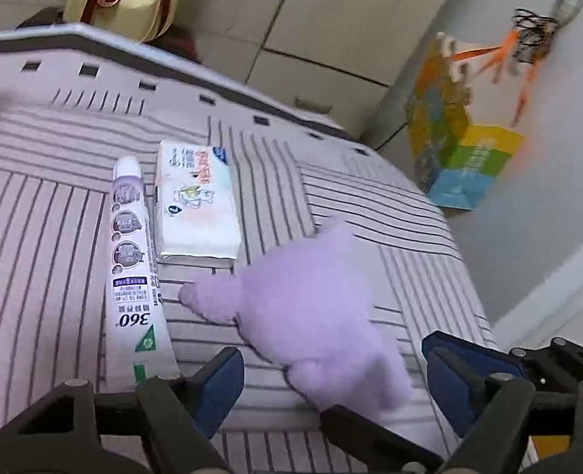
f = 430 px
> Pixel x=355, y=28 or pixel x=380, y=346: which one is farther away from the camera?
pixel x=355, y=28
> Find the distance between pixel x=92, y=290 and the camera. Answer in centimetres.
19.4
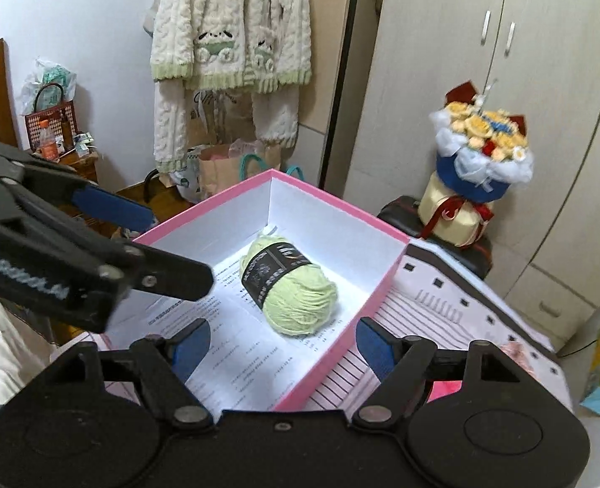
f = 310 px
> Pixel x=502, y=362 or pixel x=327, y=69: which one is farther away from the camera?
pixel x=327, y=69
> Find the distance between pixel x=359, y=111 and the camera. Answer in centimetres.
110.7
